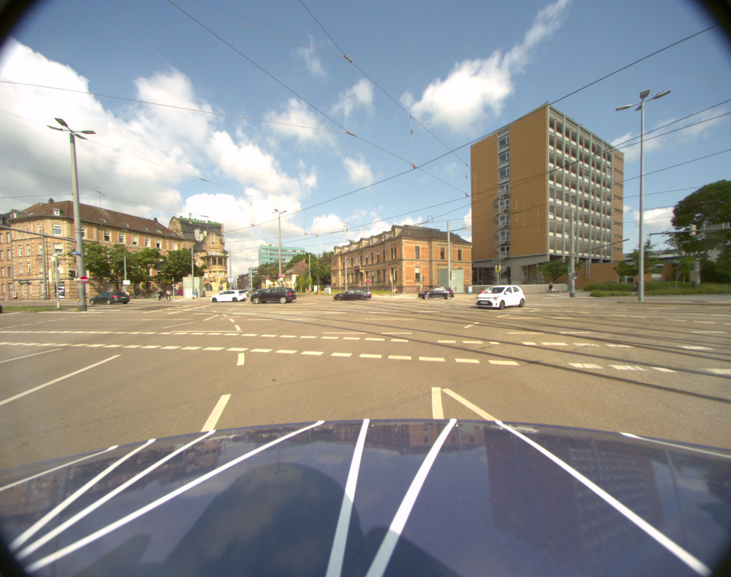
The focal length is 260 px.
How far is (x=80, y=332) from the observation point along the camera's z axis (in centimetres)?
1115

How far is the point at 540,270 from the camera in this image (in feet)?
187

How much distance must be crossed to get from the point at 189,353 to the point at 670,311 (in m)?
21.9

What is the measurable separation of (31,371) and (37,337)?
7.26 m

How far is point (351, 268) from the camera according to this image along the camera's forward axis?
69713 millimetres

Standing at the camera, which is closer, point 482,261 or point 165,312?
point 165,312

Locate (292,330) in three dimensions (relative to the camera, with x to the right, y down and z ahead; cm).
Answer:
(-297, 154, 1025)

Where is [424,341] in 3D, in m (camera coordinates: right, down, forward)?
(1.76, 1.55, 7.91)

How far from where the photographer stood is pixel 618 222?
69111 millimetres

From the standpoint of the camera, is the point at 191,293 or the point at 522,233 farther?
the point at 522,233

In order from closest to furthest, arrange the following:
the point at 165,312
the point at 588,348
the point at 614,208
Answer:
the point at 588,348 < the point at 165,312 < the point at 614,208

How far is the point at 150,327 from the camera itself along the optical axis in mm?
11633

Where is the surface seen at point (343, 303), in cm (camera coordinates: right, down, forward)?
(-230, 119, 2498)

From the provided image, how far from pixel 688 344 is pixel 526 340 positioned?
3.80 m

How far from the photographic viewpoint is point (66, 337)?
392 inches

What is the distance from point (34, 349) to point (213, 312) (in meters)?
10.8

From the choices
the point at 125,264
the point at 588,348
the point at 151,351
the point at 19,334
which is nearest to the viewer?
the point at 588,348

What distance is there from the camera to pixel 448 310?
1679 centimetres

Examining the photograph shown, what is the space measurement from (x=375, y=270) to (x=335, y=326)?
47.5m

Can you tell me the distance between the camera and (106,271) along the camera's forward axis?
1899 inches

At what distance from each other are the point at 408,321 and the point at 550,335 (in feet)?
18.3

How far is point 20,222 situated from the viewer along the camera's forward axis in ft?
160

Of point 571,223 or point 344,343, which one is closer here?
point 344,343
